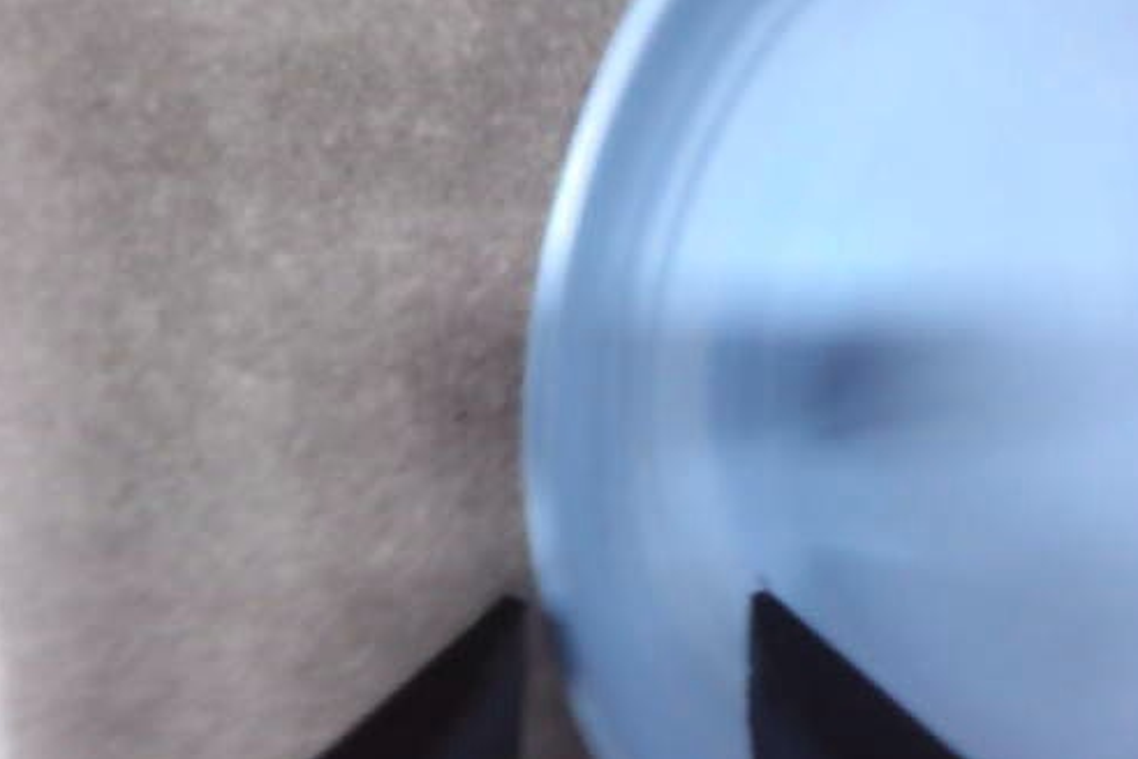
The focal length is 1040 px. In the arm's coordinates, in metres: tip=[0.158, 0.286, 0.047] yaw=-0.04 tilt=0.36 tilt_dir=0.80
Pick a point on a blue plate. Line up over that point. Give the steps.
Blue plate: pixel (986, 292)
Spot straight below the gripper: (622, 605)
Offset right in the image ≈ 0.054 m
Offset up in the image ≈ 0.040 m
Image right, in the arm's axes = (cos(yaw), sin(yaw)) = (cos(-0.04), sin(-0.04)) = (0.999, -0.040)
Image up, in the arm's axes = (-sin(yaw), cos(yaw)) = (0.040, 0.999)
Move = offset right × image right + offset up × image up = 0.054 × (0.999, -0.040) + 0.040 × (0.040, 0.999) = (0.056, 0.038) m
Target = tip + move = (0.158, 0.286) + (0.056, 0.038) = (0.214, 0.324) m
Length of the move = √(0.056² + 0.038²) = 0.068 m
Already lined up (within 0.02 m)? 0.068 ≥ 0.02, so no
